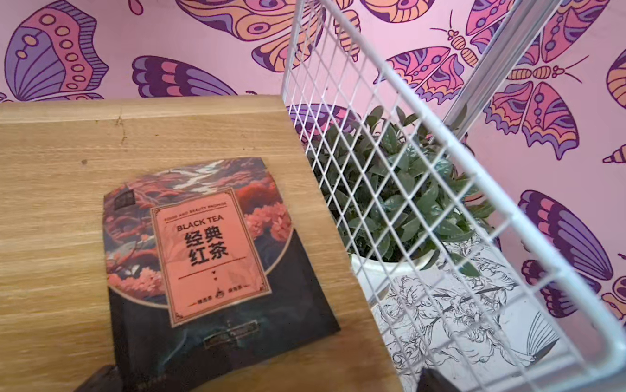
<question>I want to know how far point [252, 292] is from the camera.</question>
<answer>It's 11.9 centimeters away.</answer>
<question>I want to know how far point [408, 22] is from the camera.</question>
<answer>It's 46.5 centimeters away.</answer>
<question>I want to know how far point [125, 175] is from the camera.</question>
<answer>It's 14.4 centimeters away.</answer>
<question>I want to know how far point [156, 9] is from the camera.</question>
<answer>It's 35.8 centimeters away.</answer>
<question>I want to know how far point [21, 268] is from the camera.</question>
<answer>It's 10.5 centimeters away.</answer>
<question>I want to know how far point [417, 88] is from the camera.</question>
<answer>It's 55.5 centimeters away.</answer>
